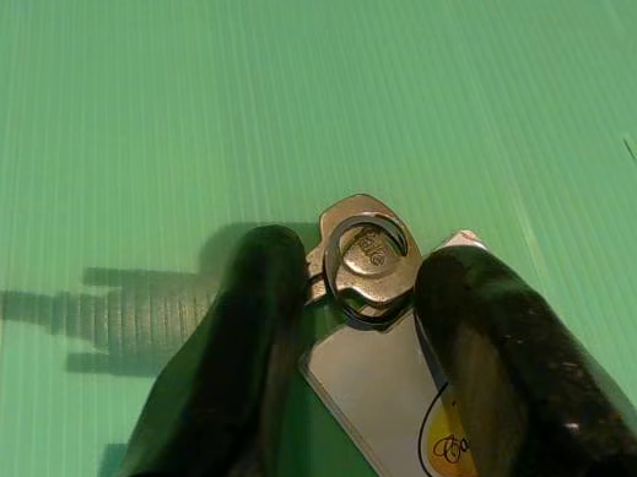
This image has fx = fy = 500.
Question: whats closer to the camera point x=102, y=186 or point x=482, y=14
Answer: point x=102, y=186

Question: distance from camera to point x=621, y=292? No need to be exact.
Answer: 117 mm

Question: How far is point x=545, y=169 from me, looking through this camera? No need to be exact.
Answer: 127 mm

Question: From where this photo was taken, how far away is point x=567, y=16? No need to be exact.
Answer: 144 mm

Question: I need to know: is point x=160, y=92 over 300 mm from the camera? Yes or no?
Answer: no

